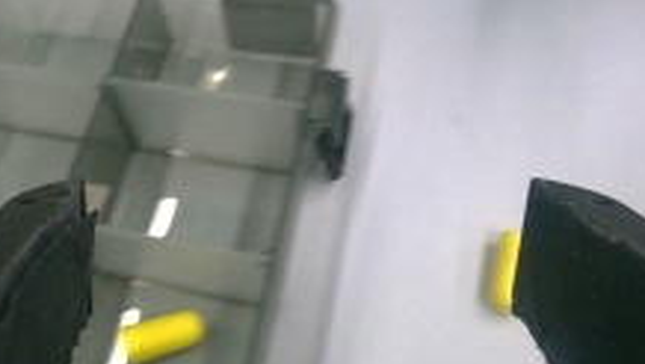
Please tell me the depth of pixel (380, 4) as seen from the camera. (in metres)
0.264

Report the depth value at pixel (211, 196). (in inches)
8.7

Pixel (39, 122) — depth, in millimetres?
226

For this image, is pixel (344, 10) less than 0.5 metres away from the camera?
yes

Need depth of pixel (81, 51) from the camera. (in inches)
9.9

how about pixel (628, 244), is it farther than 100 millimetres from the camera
no

